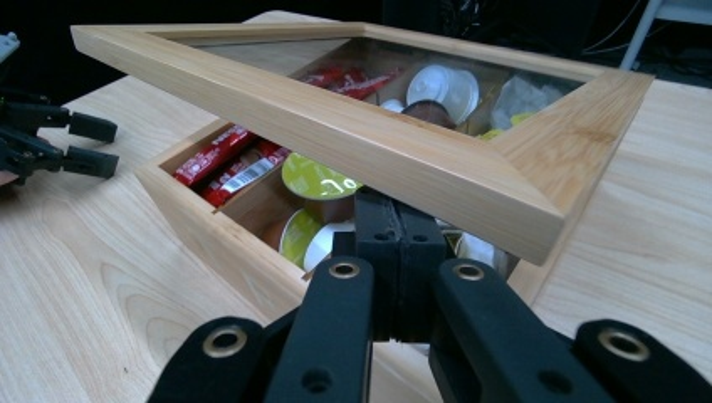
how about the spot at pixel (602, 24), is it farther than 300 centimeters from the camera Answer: No.
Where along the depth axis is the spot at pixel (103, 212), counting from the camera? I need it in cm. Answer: Looks like 31.9 centimeters.
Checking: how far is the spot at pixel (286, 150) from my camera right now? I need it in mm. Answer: Somewhere near 228 millimeters.
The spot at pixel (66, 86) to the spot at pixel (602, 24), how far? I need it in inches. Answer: ~81.0 inches
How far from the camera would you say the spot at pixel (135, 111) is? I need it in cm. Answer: 44.5 centimeters.
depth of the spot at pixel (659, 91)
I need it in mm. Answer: Approximately 352 millimeters.
